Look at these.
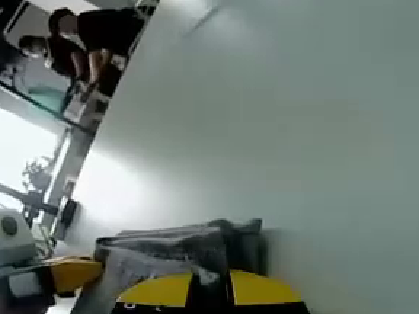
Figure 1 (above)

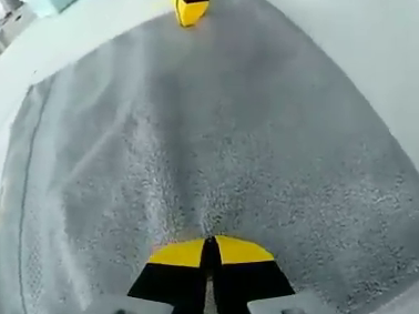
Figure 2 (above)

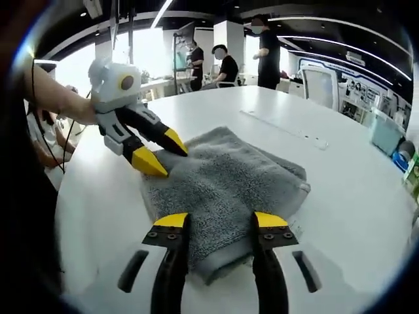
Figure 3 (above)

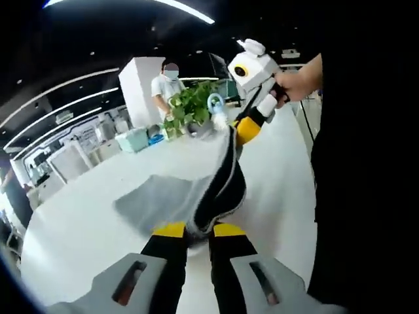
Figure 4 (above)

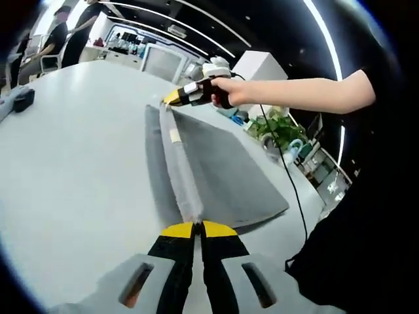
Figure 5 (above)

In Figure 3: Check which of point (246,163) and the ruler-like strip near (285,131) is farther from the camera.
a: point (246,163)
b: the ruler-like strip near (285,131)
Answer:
b
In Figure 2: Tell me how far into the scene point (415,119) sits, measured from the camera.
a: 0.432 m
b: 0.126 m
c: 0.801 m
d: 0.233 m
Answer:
b
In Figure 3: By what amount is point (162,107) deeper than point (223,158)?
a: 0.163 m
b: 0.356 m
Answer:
b
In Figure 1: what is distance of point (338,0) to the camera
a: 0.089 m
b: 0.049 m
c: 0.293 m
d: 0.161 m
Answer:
d
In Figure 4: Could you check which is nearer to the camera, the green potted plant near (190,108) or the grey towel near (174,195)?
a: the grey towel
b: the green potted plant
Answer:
a
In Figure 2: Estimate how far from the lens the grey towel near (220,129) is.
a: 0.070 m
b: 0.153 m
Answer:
b
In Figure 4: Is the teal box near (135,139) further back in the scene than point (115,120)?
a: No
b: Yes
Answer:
a
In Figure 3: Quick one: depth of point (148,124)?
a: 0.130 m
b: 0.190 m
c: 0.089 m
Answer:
b
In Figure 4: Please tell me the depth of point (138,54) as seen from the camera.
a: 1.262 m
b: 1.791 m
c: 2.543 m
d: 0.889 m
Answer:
c
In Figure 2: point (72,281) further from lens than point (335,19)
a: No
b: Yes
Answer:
a
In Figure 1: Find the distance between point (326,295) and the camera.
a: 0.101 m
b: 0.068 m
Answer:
a
